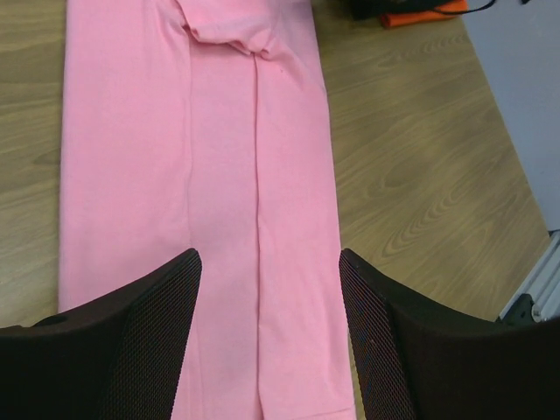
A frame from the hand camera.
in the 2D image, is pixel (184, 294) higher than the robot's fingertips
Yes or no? no
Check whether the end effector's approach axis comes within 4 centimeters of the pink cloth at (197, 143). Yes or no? no
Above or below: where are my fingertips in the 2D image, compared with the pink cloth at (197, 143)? below
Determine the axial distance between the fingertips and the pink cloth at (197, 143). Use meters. approximately 0.156 meters
